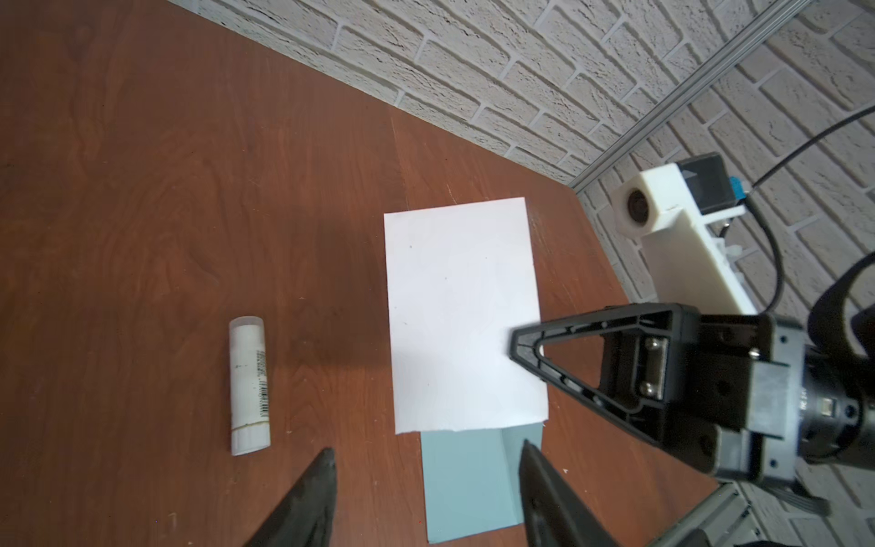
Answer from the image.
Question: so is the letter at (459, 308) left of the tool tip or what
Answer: no

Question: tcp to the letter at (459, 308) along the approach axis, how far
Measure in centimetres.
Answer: 9 cm ahead.

